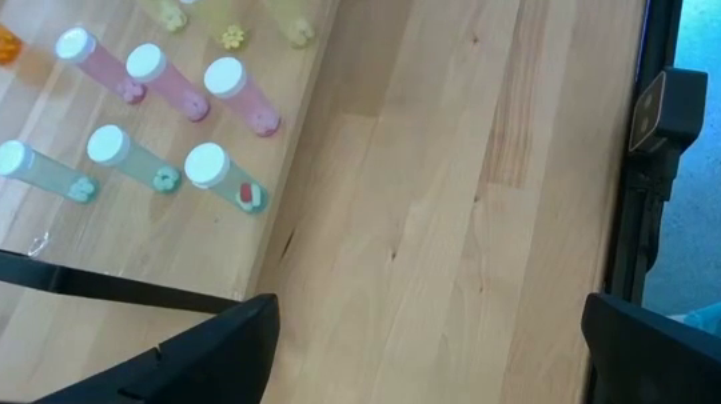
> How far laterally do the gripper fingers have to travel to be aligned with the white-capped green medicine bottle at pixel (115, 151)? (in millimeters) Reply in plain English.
The sideways correction needed to align the end effector with the white-capped green medicine bottle at pixel (115, 151) is 186 millimeters left.
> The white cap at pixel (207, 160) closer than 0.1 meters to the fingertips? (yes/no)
No.
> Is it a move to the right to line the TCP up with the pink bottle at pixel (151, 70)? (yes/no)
No.
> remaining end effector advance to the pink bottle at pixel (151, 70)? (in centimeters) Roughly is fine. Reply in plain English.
Moving straight along its axis, the tool tip reaches the level of the pink bottle at pixel (151, 70) after 21 centimeters.
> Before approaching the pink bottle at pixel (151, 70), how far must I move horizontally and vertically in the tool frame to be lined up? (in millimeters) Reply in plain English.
Aligning the claw with the pink bottle at pixel (151, 70) in the end effector's frame takes 171 millimeters left and 66 millimeters up.
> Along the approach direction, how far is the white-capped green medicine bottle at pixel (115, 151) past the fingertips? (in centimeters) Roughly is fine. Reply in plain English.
Along the tool axis, the white-capped green medicine bottle at pixel (115, 151) sits beyond the tool tip by 18 centimeters.
